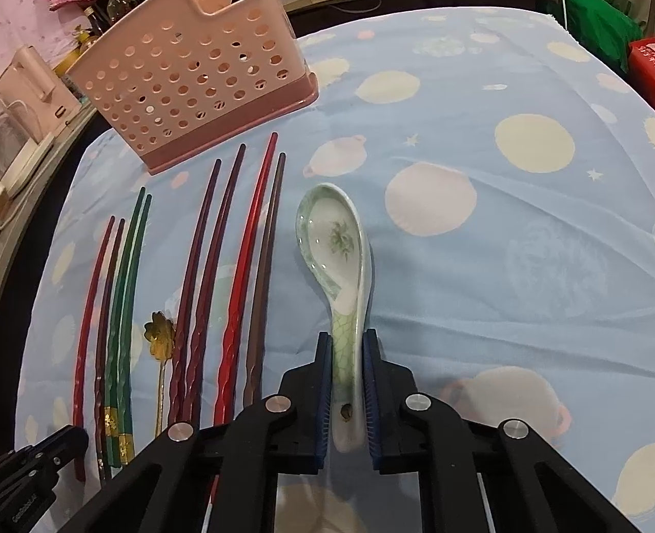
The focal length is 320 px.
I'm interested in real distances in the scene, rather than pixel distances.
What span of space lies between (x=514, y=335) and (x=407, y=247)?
2.50 inches

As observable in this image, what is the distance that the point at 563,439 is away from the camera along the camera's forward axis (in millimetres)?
83

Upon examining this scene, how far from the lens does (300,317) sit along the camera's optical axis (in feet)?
0.48

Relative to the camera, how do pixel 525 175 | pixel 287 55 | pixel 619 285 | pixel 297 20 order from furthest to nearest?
pixel 297 20 → pixel 287 55 → pixel 525 175 → pixel 619 285

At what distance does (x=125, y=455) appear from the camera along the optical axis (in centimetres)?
13.4

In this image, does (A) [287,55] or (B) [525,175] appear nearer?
(B) [525,175]

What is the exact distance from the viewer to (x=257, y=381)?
0.14m

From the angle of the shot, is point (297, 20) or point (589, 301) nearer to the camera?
point (589, 301)

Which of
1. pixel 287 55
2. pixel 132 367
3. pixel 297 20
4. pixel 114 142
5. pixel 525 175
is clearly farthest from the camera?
pixel 297 20

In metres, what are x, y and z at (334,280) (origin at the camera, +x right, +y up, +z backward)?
(0.003, -0.006, -0.143)

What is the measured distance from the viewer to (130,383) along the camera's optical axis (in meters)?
0.16

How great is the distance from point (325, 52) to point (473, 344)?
32.2cm

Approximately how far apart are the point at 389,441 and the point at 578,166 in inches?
6.87

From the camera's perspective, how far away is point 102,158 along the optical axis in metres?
0.38

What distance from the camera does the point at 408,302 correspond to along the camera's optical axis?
132mm

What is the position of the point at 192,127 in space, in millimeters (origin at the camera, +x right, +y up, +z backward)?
(-119, 119, -239)

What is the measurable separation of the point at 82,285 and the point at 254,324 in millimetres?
213

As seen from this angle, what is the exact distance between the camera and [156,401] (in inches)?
5.92

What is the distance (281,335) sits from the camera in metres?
0.14

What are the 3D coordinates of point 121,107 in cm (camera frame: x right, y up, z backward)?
(-18.2, 13.6, -20.8)

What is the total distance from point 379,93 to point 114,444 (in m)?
0.31

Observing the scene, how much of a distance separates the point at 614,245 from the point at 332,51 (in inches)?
12.31

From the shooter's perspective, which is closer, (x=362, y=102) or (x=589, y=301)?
(x=589, y=301)
